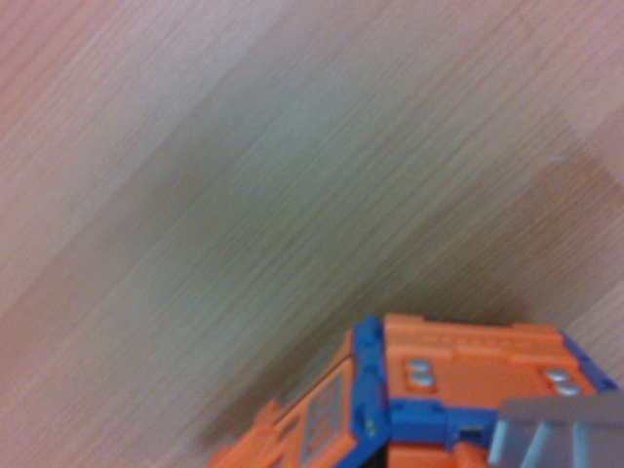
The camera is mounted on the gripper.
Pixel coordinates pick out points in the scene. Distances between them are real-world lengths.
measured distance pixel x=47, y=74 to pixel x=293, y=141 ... 2 in
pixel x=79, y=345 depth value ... 6 in
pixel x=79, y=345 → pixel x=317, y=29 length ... 4 in
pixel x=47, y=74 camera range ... 5 in
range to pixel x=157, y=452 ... 6 in
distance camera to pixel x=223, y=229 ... 5 in
